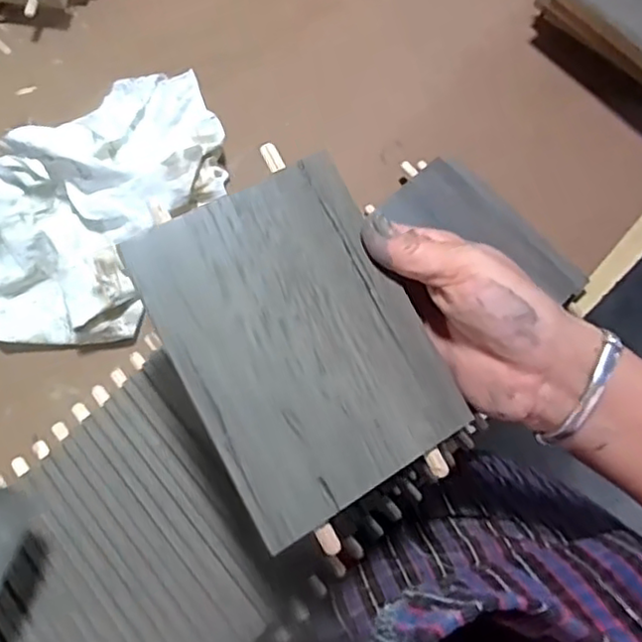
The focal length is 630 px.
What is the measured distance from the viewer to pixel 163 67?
577 mm

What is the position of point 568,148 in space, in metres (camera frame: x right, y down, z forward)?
(0.228, -0.164, 0.580)

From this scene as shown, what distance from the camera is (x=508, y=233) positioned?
1.730ft

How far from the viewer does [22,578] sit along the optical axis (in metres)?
0.363

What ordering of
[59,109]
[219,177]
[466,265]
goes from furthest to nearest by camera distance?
[59,109] → [219,177] → [466,265]

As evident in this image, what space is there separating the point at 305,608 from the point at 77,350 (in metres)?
0.257

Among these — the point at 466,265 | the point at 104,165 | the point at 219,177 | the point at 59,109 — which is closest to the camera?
the point at 466,265

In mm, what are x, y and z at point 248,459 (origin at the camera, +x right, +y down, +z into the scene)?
(-33, 59, 293)

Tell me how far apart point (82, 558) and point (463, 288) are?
9.91 inches

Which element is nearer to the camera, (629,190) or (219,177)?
(219,177)

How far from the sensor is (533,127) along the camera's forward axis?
0.582m

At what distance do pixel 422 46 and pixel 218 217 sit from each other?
1.293 ft

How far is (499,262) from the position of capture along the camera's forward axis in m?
0.301

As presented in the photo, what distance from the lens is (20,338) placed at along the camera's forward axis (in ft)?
1.592

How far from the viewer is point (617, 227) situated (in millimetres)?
580

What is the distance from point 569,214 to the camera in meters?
0.579

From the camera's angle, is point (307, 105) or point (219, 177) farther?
point (307, 105)

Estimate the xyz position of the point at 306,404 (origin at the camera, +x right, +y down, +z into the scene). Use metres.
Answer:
(-0.008, 0.036, 0.301)

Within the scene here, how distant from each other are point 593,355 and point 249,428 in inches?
6.35

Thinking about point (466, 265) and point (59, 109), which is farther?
point (59, 109)

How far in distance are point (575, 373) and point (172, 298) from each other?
18.7cm

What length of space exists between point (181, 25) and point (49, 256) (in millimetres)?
273

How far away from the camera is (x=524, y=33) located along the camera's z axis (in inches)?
23.38
